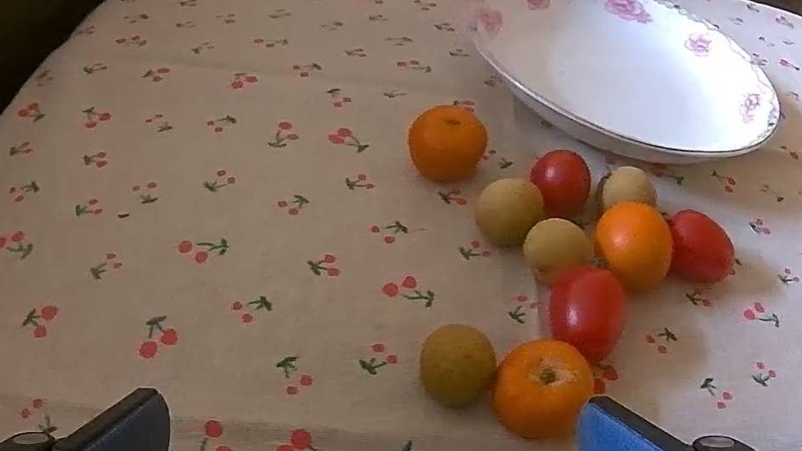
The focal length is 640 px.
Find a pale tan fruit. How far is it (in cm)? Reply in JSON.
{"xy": [558, 245], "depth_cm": 23.6}
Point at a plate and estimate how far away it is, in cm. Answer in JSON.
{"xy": [610, 63], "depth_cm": 35.8}
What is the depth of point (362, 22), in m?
0.373
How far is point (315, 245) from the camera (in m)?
0.251
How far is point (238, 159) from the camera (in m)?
0.278
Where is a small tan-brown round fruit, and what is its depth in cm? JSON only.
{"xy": [458, 364], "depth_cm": 20.2}
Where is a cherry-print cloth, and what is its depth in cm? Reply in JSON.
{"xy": [197, 210], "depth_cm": 25.5}
